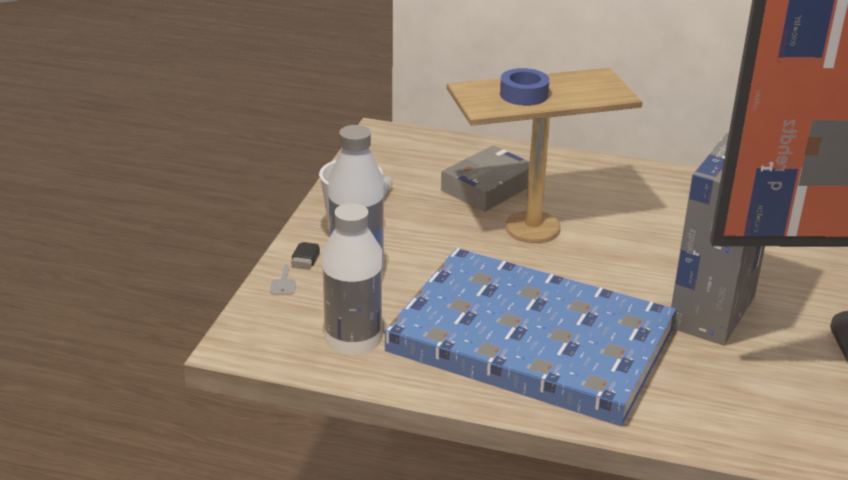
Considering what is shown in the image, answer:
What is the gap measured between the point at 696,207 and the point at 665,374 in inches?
6.20

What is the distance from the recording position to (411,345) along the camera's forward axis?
1.109 meters

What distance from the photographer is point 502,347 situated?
1095 millimetres

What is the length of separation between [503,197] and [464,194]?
0.148ft

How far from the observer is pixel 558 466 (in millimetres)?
1967

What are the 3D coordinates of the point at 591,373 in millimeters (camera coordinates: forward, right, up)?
(1065, 150, -119)

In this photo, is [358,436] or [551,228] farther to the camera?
[358,436]

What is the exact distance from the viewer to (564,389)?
1.052 meters

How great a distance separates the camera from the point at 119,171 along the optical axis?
2772mm

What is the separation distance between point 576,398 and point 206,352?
348 millimetres

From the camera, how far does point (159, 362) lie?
217.7 cm

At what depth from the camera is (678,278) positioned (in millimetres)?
1136

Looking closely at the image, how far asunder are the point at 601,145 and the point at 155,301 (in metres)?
1.061

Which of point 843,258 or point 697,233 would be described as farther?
point 843,258

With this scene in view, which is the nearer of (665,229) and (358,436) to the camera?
(665,229)

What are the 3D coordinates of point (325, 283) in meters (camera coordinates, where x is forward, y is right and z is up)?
(1.096, -0.091, -0.040)

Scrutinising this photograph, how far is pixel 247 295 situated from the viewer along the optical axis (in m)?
1.201
